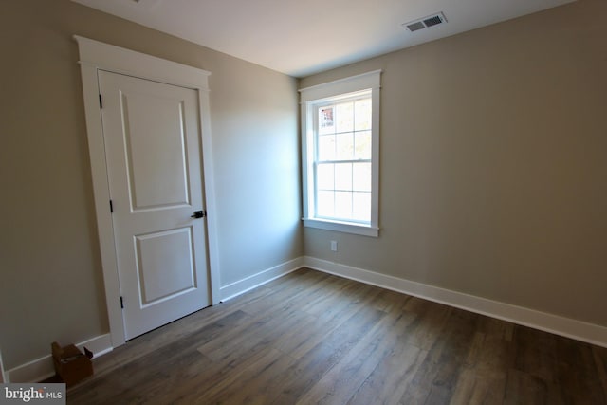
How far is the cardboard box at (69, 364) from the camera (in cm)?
184.5
